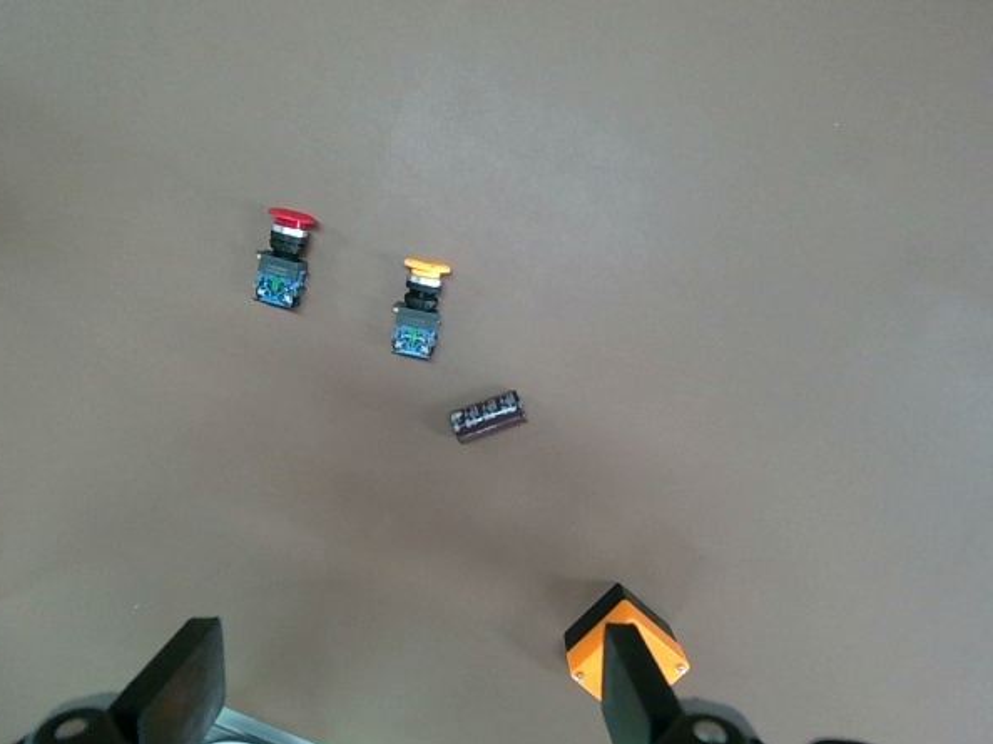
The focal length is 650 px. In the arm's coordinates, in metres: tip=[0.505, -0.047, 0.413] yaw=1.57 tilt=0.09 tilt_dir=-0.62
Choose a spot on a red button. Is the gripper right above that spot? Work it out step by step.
Red button: at (288, 218)
Where the gripper would land: (468, 384)
Offset right in the picture ≈ -0.142 m
Offset up in the picture ≈ 0.142 m
Picture right, in the arm's axes = (cos(yaw), sin(yaw)) = (cos(1.57), sin(1.57)) = (0.001, 1.000)
Picture up, in the arm's axes = (-sin(yaw), cos(yaw)) = (-1.000, 0.001)
Move = offset right * picture right + offset up * picture up = -0.142 * (0.001, 1.000) + 0.142 * (-1.000, 0.001) = (-0.142, -0.142) m
Target = tip + move = (0.505, -0.047) + (-0.142, -0.142) = (0.363, -0.189) m
Length of the move = sqrt((-0.142)^2 + (-0.142)^2) = 0.201 m
Lined up (within 0.02 m)? 0.201 >= 0.02, so no
